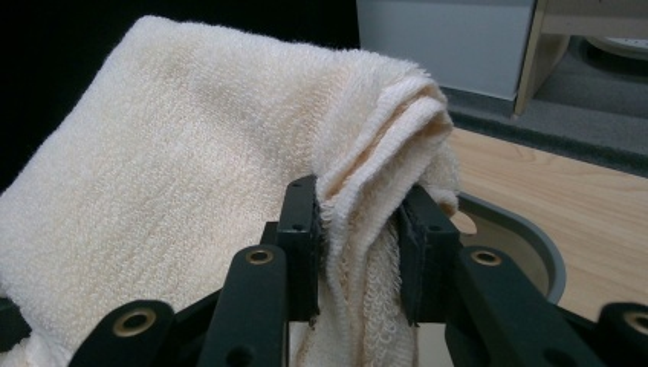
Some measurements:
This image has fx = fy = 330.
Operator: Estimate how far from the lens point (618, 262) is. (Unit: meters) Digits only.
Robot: 0.252
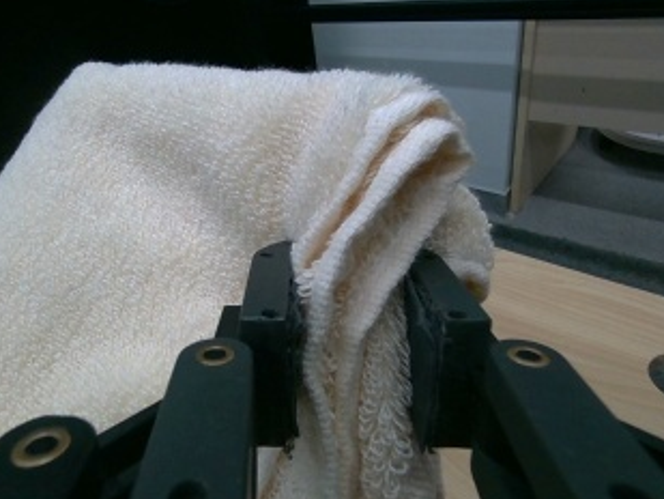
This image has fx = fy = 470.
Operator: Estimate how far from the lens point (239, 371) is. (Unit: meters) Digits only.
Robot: 0.065
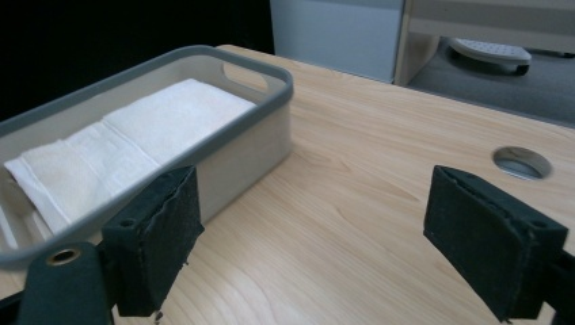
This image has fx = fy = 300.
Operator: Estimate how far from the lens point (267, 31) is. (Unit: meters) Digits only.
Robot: 1.437
